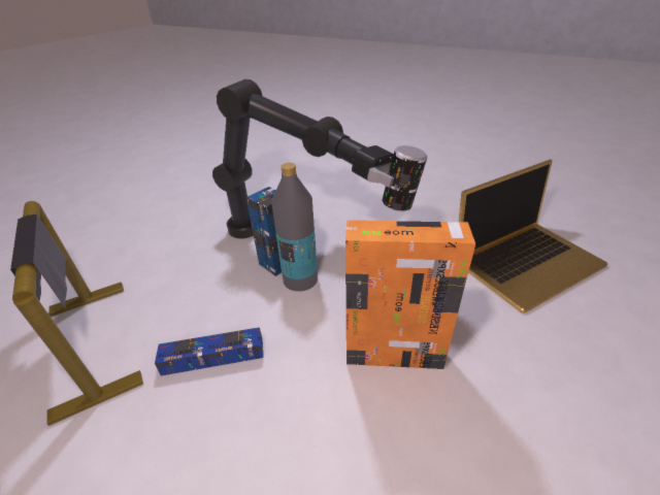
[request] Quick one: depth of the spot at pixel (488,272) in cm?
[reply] 93.9
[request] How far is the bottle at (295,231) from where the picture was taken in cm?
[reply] 81.7
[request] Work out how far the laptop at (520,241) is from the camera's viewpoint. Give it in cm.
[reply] 103.2
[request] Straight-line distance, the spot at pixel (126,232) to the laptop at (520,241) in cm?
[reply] 113.9
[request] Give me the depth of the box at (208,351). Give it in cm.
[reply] 74.3
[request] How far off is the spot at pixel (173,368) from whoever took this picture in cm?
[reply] 74.4
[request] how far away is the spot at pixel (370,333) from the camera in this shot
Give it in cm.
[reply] 69.4
